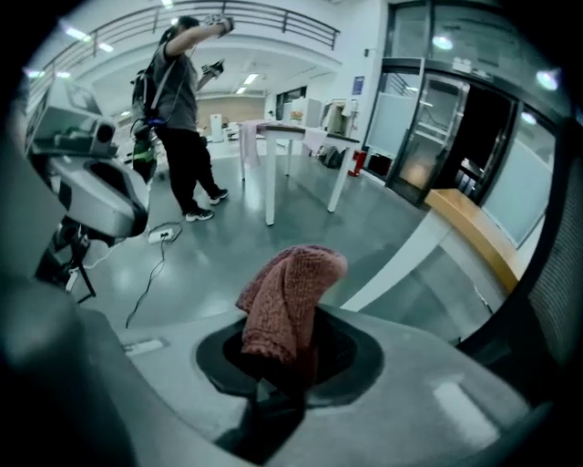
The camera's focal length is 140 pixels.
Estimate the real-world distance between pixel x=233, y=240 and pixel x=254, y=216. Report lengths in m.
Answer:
Best guess: 0.328 meters.
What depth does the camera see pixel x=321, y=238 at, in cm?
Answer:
Pixel x=321, y=238 sits about 112.0 centimeters away.
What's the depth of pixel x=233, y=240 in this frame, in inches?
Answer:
The camera is 39.4 inches from pixel x=233, y=240.
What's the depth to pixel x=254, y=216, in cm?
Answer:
123.2 centimeters or so.
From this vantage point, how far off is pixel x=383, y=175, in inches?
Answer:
It's 96.6 inches away.
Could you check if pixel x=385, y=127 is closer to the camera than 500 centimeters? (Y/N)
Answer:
Y.
